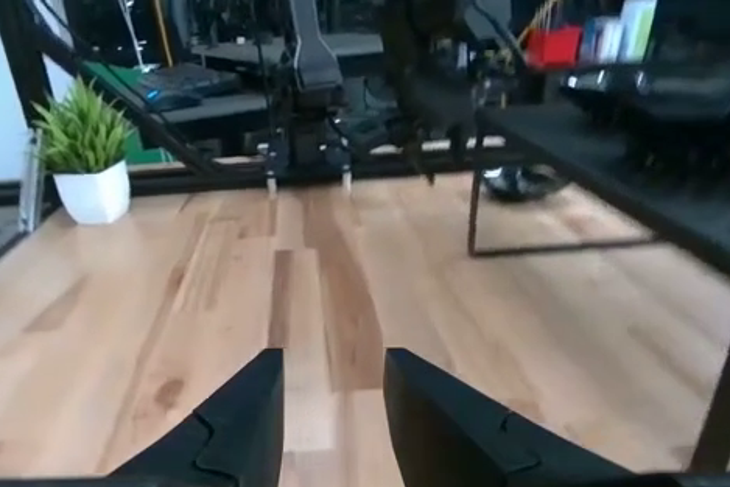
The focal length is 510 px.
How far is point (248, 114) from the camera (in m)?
0.904
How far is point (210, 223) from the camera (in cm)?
62.1
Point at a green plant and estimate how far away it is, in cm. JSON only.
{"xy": [87, 129], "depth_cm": 58.1}
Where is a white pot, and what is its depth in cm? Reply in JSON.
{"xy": [94, 195], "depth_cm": 61.9}
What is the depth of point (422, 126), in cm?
54.5
